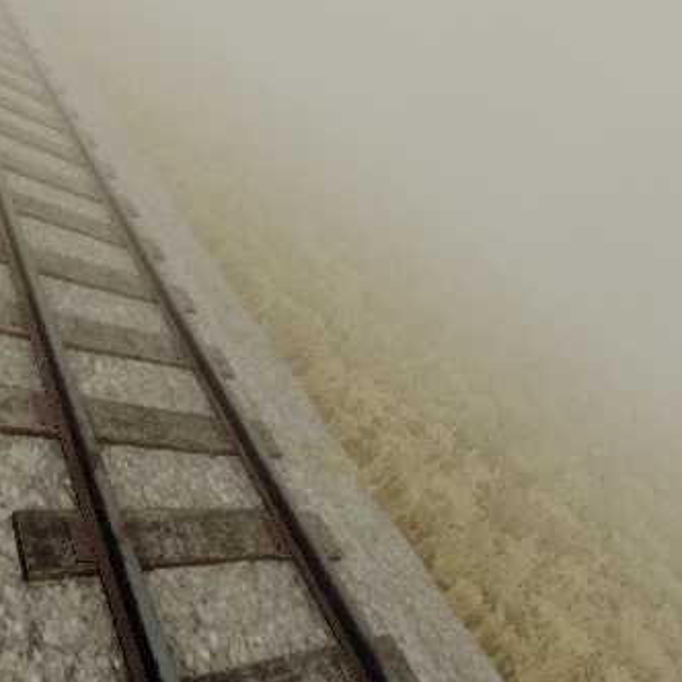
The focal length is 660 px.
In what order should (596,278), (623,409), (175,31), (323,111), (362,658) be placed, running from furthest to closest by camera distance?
1. (323,111)
2. (596,278)
3. (175,31)
4. (623,409)
5. (362,658)

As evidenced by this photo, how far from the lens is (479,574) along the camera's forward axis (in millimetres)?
7084

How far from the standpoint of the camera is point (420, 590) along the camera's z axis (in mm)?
5953

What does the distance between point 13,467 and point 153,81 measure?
1680 cm

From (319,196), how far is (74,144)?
443 inches

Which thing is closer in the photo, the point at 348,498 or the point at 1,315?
the point at 1,315

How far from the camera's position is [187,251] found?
360 inches

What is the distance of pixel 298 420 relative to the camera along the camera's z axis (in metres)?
7.11

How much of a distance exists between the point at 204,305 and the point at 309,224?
26.5ft

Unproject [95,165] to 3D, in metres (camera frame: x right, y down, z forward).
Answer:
(-3.28, -2.36, 8.53)

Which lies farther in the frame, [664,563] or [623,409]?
[623,409]

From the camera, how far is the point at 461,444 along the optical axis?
1078cm

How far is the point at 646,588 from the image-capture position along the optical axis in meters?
9.75

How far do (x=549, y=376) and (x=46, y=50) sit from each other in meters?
15.1

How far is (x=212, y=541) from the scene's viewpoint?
14.8ft

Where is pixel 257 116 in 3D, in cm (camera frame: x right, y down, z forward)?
(-350, -949, 2680)

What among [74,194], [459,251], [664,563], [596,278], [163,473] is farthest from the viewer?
[596,278]

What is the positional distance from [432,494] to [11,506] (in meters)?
5.20

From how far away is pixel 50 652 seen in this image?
328cm

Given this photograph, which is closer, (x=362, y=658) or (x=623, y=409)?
(x=362, y=658)
